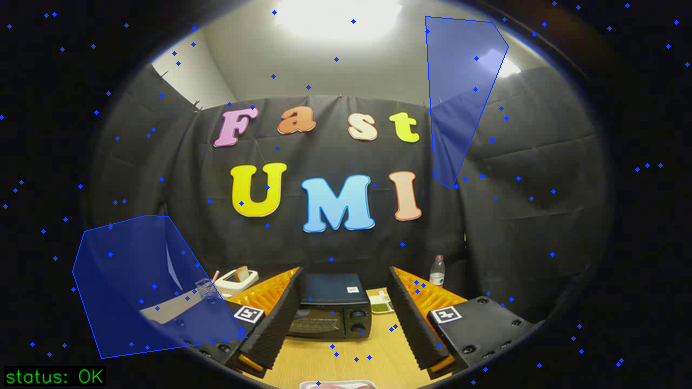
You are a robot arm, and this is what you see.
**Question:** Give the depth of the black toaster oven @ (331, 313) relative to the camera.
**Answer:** Somewhere near 0.326 metres.

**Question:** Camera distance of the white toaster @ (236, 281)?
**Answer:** Looks like 0.463 metres.

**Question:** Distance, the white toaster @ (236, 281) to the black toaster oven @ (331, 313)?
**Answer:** The distance is about 0.380 metres.

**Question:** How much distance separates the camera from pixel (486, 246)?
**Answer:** Around 0.652 metres.

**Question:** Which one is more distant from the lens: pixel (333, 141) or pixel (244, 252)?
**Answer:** Pixel (333, 141), by depth.

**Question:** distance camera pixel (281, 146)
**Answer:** Looks like 0.900 metres.

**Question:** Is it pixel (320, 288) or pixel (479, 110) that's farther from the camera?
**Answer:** It would be pixel (479, 110).

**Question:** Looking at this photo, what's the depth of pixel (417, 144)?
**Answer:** Close to 1.066 metres.

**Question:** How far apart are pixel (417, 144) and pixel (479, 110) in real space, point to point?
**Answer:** Around 0.526 metres.

